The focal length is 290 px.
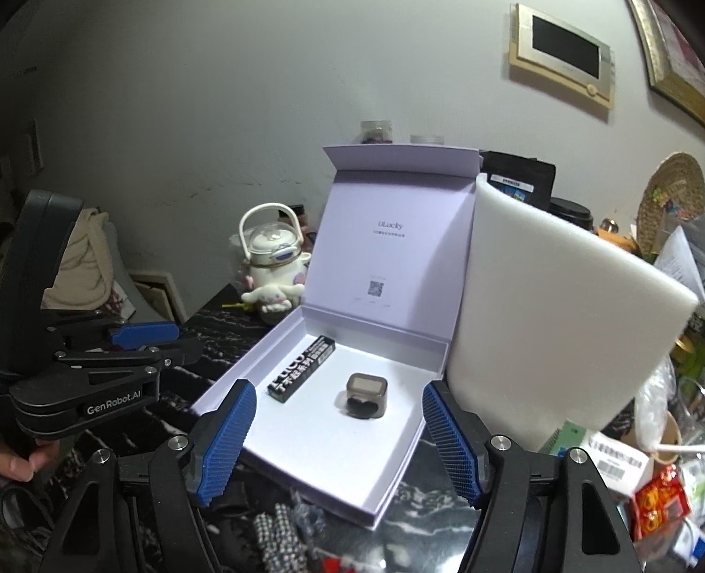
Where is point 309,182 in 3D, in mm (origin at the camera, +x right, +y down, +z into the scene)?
(-94, -231, 610)

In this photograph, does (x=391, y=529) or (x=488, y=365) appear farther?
(x=488, y=365)

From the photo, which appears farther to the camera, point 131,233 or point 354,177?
point 131,233

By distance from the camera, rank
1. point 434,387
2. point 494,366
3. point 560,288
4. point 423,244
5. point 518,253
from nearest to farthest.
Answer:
1. point 434,387
2. point 560,288
3. point 518,253
4. point 494,366
5. point 423,244

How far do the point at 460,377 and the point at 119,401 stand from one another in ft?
1.076

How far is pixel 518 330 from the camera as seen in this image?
0.754ft

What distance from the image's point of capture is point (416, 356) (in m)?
0.365

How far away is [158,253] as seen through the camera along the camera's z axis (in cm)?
87.9

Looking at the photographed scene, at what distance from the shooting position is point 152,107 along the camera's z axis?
593mm

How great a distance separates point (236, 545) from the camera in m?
0.170

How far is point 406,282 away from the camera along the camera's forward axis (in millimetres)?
366

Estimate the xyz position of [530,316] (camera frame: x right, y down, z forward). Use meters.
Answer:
(0.152, 0.023, 0.214)

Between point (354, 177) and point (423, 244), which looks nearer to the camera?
point (423, 244)

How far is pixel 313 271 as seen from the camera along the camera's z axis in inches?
16.66

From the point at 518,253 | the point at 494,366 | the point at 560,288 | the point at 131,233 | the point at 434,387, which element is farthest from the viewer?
the point at 131,233

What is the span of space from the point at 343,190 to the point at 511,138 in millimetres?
342

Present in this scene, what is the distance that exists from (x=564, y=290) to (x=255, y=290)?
0.383 meters

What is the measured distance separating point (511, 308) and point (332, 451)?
0.762 ft

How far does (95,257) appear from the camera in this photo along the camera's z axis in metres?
0.671

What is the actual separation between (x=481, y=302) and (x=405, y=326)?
0.354 ft

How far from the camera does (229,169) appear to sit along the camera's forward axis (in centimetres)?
64.4

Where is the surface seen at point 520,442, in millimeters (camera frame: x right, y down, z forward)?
(183, 163, 239)

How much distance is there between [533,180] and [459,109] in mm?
255
